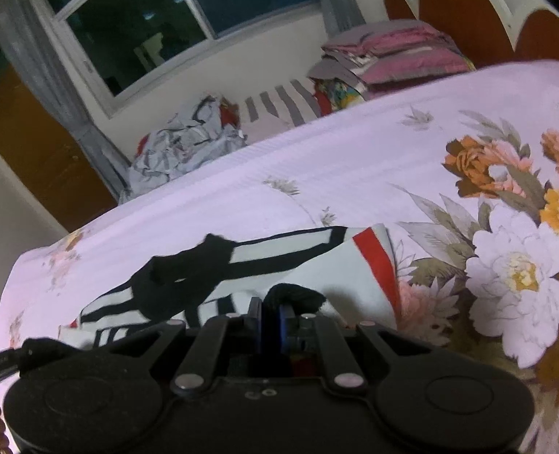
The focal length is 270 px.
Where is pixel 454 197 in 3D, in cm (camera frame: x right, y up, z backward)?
(18.1, 3.2, -23.8)

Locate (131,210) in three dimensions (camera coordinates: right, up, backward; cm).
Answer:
(-29.2, 3.5, -48.2)

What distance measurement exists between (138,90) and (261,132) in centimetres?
104.7

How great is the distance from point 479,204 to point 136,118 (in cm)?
192.5

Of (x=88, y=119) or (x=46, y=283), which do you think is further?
(x=88, y=119)

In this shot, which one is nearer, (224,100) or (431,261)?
(431,261)

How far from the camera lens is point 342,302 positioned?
0.659ft

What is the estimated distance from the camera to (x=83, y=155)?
160.0 cm

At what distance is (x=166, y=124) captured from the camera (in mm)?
1243

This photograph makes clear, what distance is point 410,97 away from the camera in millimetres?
380

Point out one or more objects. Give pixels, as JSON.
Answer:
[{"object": "red band", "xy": [374, 254]}]

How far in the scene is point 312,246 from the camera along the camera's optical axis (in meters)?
0.260

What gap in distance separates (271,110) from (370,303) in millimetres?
1289

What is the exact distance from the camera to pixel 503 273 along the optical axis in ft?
0.557

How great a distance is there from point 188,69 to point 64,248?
1.396 meters

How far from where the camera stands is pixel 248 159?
0.429m

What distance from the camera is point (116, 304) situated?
0.310 m

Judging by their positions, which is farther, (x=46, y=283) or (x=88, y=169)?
(x=88, y=169)
